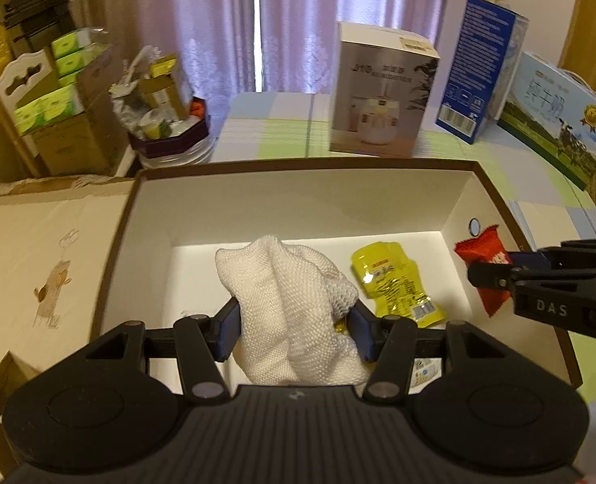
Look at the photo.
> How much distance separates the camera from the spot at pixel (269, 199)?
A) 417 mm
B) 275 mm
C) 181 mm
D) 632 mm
B) 275 mm
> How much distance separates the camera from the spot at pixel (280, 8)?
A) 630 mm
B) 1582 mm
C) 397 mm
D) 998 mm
D) 998 mm
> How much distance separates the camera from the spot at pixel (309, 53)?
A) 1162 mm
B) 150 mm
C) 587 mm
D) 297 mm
A) 1162 mm
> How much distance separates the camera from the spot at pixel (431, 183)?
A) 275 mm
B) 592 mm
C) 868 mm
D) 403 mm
A) 275 mm
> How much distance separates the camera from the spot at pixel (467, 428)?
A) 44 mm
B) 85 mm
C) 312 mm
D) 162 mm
A) 44 mm
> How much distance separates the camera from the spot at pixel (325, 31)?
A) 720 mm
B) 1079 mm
B) 1079 mm
